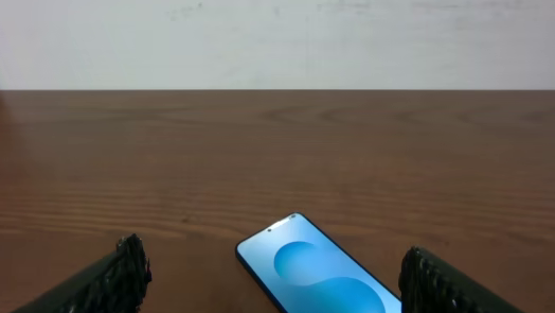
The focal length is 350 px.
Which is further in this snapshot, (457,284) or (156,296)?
(156,296)

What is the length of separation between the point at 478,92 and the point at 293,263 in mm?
488

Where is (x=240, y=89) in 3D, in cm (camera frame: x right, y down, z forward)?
(-6.6, -12.1, 62.0)

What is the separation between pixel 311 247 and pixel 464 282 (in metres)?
0.236

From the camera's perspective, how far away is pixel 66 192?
385mm

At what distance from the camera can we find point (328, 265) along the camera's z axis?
0.287 metres

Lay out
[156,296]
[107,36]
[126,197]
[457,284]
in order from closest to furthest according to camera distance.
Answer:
[457,284] → [156,296] → [126,197] → [107,36]

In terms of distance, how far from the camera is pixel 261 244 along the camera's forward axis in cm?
30.8

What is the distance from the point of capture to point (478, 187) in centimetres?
38.1

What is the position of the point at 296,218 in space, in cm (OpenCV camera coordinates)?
(1.8, 5.9, 33.4)

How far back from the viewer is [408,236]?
325mm

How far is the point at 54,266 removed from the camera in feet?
0.986

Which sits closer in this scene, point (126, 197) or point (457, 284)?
point (457, 284)

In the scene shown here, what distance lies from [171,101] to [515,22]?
0.577 m

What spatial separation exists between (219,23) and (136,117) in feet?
0.667

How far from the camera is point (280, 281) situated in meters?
0.276

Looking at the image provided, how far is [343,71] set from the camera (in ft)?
1.953

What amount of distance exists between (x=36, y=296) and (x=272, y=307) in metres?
0.191

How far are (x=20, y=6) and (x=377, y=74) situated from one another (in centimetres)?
61.5

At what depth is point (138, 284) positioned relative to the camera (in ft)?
0.322

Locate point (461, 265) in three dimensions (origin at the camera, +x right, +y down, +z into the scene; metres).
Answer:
(0.156, 0.093, 0.296)

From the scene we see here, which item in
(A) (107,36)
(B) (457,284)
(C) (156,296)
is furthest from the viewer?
(A) (107,36)
